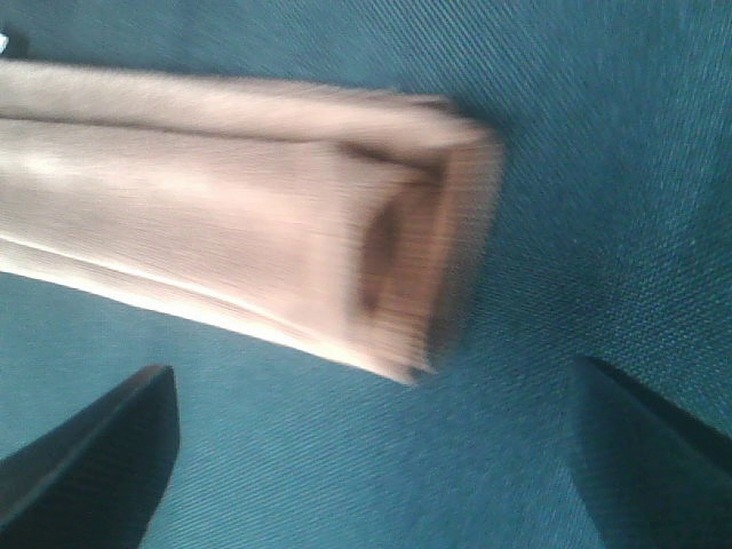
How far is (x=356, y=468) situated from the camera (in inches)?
9.19

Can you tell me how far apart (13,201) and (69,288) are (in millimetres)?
51

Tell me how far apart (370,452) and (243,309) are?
3.13 inches

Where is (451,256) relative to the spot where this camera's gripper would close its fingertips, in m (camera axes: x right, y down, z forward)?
(0.031, -0.031, 0.089)

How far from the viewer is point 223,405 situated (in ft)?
0.858

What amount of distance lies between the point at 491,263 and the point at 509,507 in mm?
88

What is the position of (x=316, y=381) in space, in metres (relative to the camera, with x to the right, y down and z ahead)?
(-0.021, 0.053, 0.240)

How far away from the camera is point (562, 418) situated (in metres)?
0.198

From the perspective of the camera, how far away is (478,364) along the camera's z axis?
21.0cm

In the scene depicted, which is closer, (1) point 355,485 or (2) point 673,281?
(2) point 673,281

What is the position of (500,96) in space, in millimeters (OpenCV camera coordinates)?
(47, -56, 202)

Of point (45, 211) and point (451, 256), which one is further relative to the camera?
point (45, 211)

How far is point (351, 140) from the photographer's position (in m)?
0.220

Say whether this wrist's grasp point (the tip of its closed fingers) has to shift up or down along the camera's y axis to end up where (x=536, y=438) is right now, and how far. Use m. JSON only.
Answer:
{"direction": "down", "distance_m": 0.033}

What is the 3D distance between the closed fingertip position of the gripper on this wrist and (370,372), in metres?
0.110

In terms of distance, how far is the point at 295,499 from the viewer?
24.7 cm

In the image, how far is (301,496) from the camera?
246 mm

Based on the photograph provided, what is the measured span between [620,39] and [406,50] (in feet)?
0.241

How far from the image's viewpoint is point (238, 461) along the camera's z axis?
260mm

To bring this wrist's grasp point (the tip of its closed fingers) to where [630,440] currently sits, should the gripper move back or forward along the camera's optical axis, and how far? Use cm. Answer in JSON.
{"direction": "back", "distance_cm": 2.6}

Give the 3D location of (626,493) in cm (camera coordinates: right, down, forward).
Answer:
(4.3, 4.0, 9.6)

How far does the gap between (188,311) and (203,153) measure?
2.85 inches

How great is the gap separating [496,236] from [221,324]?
5.04 inches

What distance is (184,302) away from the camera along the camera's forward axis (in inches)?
10.25
